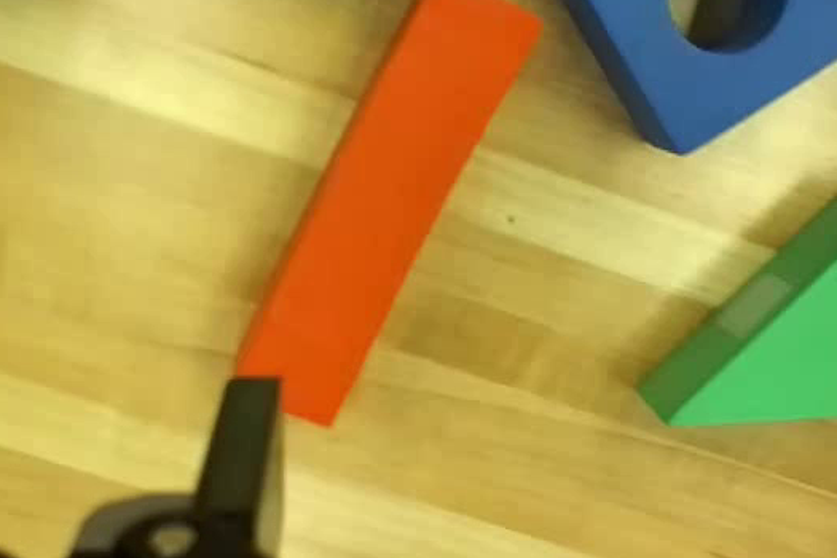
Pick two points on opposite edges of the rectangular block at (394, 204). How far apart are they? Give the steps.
Physical span ≈ 3.8 cm
Edges: (327, 168), (432, 225)
Apparent span = √((432 − 327)² + (225 − 168)²) = 119 px
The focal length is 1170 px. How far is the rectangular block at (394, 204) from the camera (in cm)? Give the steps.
Depth = focal length × physical span ÷ apparent span = 1170 × 3.8 ÷ 119 = 37.4 cm
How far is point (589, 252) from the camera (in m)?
0.414
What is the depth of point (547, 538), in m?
0.439
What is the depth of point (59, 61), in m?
0.387
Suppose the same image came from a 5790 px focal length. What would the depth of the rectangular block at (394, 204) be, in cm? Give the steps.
Depth = focal length × physical span ÷ apparent span = 5790 × 3.8 ÷ 119 = 184.9 cm
